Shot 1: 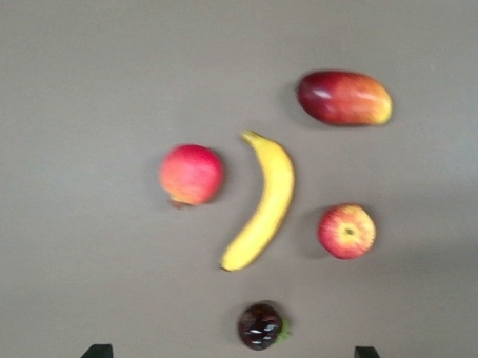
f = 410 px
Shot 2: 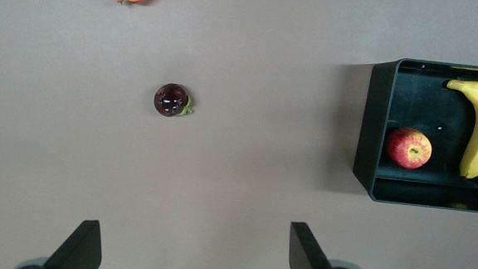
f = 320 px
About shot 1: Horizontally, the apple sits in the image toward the right.
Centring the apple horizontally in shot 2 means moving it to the left.
